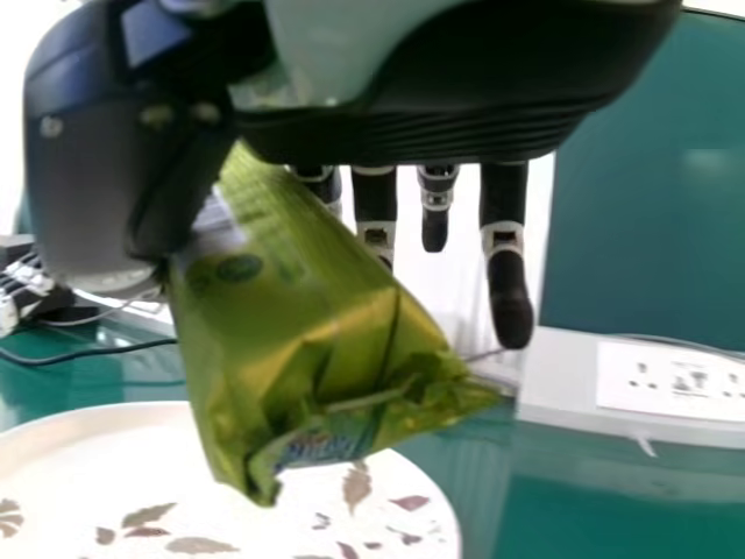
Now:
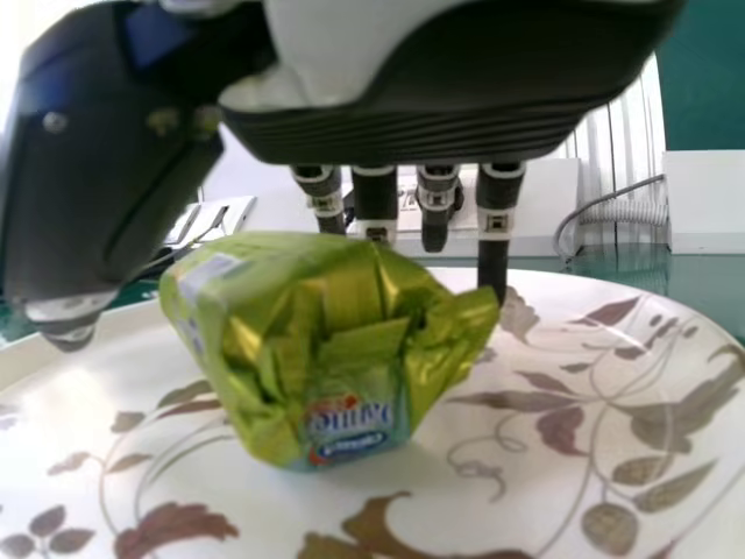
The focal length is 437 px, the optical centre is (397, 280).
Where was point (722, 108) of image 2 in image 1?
[574, 307]
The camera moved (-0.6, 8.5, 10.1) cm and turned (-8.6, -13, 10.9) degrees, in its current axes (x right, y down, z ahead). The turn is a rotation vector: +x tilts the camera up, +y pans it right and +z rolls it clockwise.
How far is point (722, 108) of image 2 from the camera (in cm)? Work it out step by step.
Same point in image 1: (574, 307)
Lens distortion: too large to triangulate
Depth ≈ 36.5 cm
